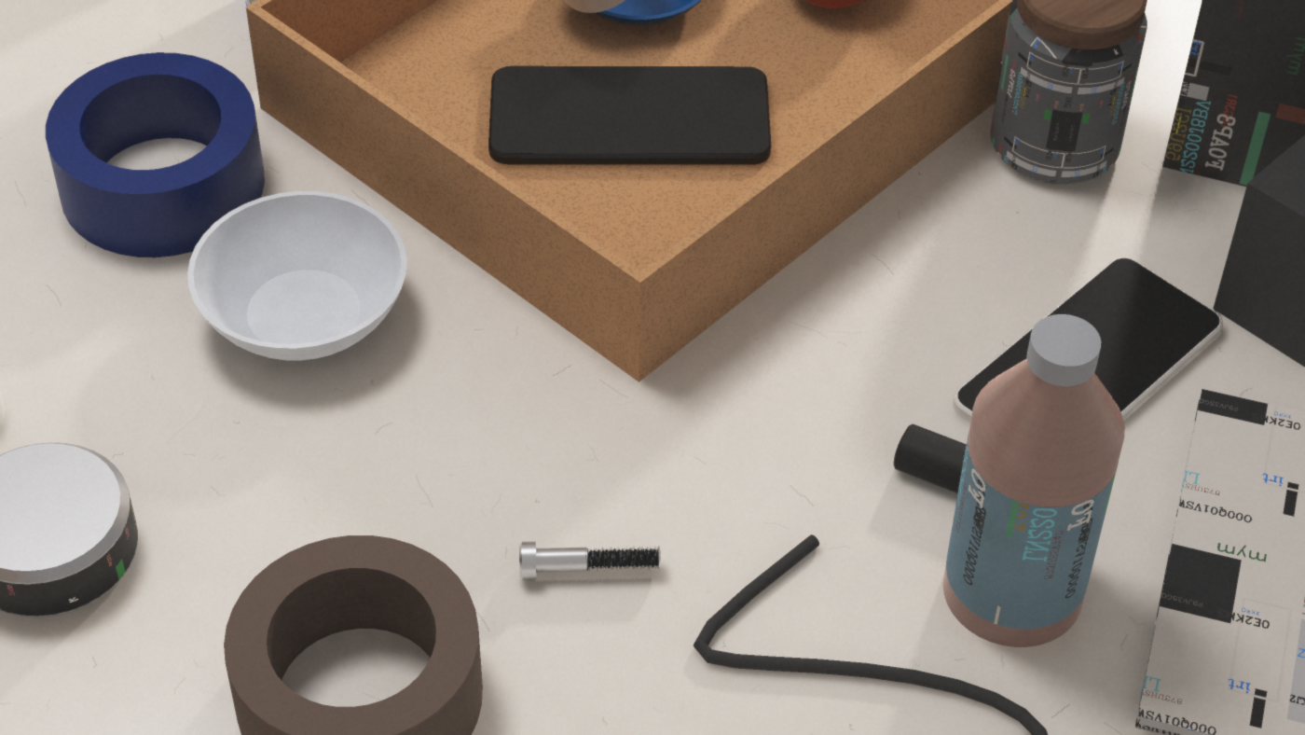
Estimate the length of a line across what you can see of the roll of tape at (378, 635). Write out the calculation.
True size ≈ 11.4 cm
Edge pixels: (225, 635), (478, 635)
Size in the image = 478 − 225 = 253 px
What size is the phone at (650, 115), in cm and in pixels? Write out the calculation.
True size ≈ 15.8 cm
Edge pixels: (489, 115), (768, 115)
Size in the image = 768 − 489 = 279 px
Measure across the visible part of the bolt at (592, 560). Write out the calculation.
True size ≈ 6.8 cm
Edge pixels: (519, 560), (660, 560)
Size in the image = 660 − 519 = 141 px
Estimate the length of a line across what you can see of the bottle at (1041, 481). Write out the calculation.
True size ≈ 6.7 cm
Edge pixels: (962, 462), (1109, 497)
Size in the image = √((1109 − 962)² + (497 − 462)²) = 151 px
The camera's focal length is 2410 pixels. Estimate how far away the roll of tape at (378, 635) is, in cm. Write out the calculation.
Depth = focal length × true size ÷ size in the image = 2410 × 11.4 ÷ 253 = 108.6 cm
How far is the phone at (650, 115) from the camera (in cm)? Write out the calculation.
Depth = focal length × true size ÷ size in the image = 2410 × 15.8 ÷ 279 = 136.5 cm
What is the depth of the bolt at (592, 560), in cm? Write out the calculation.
Depth = focal length × true size ÷ size in the image = 2410 × 6.8 ÷ 141 = 116.2 cm
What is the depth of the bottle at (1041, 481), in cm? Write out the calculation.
Depth = focal length × true size ÷ size in the image = 2410 × 6.7 ÷ 151 = 106.9 cm
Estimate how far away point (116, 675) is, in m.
1.124
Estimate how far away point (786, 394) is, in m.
1.245
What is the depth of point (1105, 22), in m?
1.268
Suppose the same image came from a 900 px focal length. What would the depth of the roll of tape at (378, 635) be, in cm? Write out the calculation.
Depth = focal length × true size ÷ size in the image = 900 × 11.4 ÷ 253 = 40.6 cm
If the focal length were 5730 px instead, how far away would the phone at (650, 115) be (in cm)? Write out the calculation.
Depth = focal length × true size ÷ size in the image = 5730 × 15.8 ÷ 279 = 324.5 cm
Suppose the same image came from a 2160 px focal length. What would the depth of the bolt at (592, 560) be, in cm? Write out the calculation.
Depth = focal length × true size ÷ size in the image = 2160 × 6.8 ÷ 141 = 104.2 cm
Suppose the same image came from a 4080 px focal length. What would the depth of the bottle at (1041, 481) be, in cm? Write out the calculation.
Depth = focal length × true size ÷ size in the image = 4080 × 6.7 ÷ 151 = 181.0 cm
